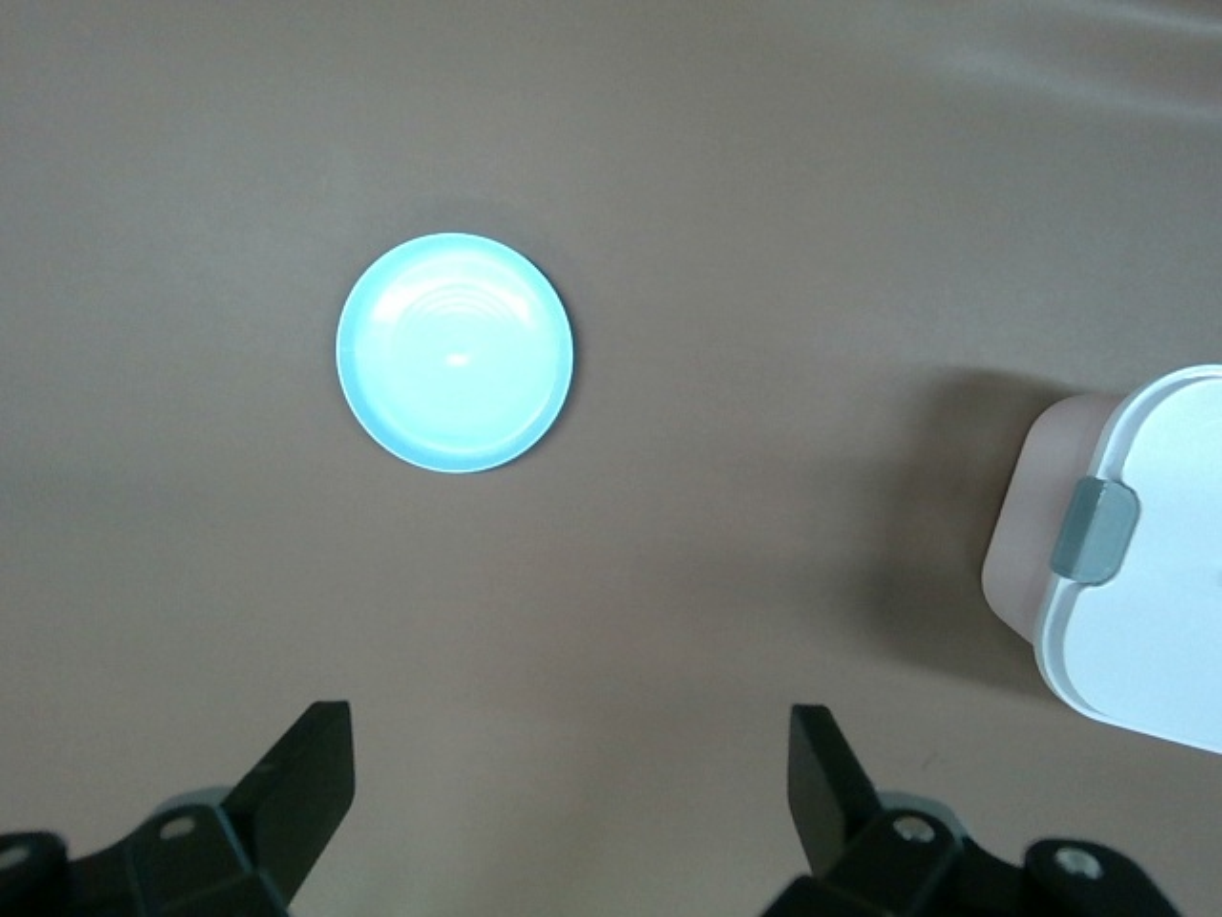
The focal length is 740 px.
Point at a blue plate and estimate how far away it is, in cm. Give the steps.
Pixel: (455, 335)
Edges: (454, 234), (454, 470)
Size in pixels = 470 - 234 = 236 px
Real size ≈ 18.4 cm
Depth = focal length · real size / size in pixels = 740 · 18.4 / 236 = 57.7 cm
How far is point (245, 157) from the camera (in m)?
0.573
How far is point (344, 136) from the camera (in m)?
0.571
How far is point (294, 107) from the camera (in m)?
0.568
